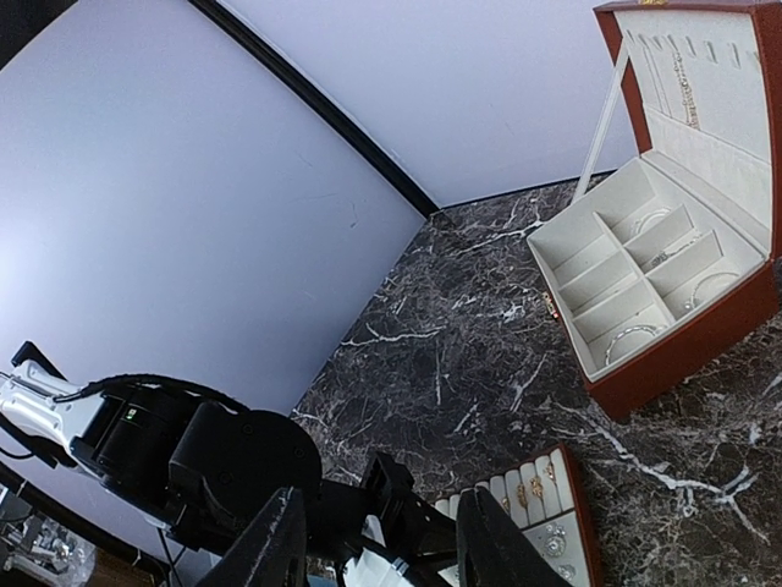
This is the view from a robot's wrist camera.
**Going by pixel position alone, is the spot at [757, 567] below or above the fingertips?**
below

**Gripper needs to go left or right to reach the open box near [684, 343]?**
right

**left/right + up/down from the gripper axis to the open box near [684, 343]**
right 22.2 centimetres / down 5.2 centimetres

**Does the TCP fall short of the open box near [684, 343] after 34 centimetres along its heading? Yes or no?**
no

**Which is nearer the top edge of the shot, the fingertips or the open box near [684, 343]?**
the open box near [684, 343]

